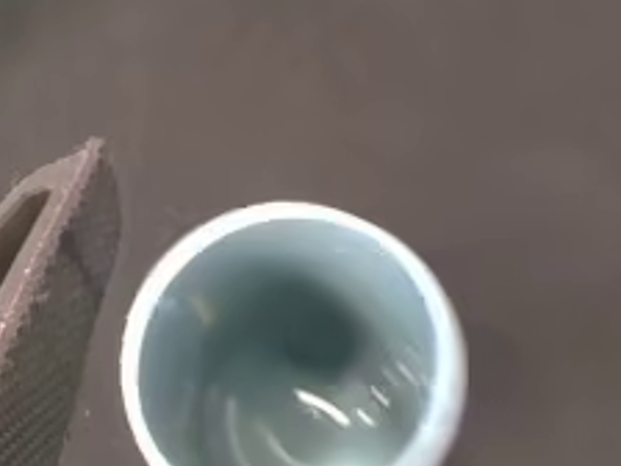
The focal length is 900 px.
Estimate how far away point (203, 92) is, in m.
0.33
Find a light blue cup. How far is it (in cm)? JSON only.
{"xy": [289, 345], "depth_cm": 28.6}
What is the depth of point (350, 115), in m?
0.33
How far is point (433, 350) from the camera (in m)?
0.21
